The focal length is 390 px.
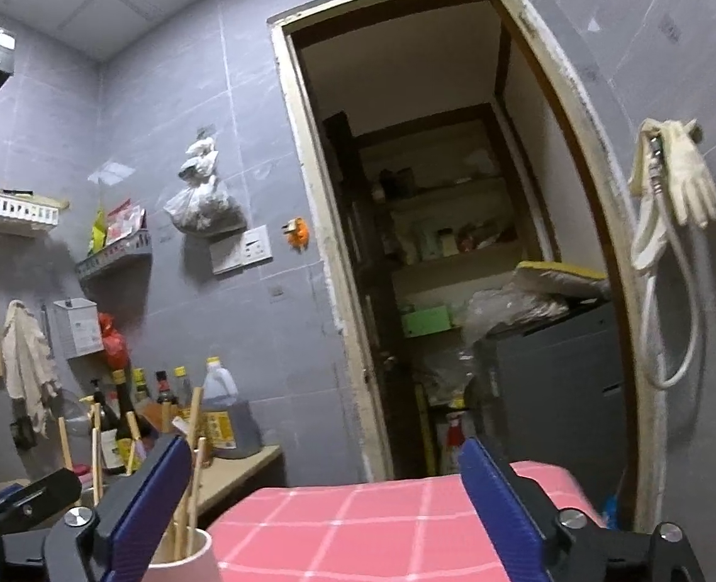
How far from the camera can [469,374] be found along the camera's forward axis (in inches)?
78.30

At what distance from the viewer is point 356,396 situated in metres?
0.88

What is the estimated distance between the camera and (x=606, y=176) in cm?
77.3

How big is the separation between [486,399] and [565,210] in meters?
0.89

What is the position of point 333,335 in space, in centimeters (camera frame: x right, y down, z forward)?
(-5.6, 10.2, 89.8)

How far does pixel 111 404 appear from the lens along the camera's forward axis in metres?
0.86

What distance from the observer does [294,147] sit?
946 millimetres

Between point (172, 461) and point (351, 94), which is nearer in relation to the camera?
point (172, 461)

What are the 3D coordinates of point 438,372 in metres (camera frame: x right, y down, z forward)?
(0.446, 0.441, 2.070)

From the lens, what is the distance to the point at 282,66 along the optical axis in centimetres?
97.5

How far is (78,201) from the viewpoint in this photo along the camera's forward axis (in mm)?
1020

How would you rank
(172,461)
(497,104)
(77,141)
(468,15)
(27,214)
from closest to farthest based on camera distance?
(172,461) → (27,214) → (77,141) → (468,15) → (497,104)

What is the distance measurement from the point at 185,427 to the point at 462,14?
186.0 centimetres

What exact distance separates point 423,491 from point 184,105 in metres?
1.21

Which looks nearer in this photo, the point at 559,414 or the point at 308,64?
the point at 559,414

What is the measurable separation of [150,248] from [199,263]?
193 millimetres

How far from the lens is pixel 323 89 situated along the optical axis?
1.84 meters

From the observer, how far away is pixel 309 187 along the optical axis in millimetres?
934

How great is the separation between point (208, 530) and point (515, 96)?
80.23 inches

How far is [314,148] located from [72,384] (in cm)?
93.4

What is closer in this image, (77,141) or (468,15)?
(77,141)

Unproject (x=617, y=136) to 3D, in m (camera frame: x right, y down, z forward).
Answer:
(0.648, -0.397, 0.747)

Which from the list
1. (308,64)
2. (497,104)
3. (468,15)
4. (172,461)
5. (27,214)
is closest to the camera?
(172,461)
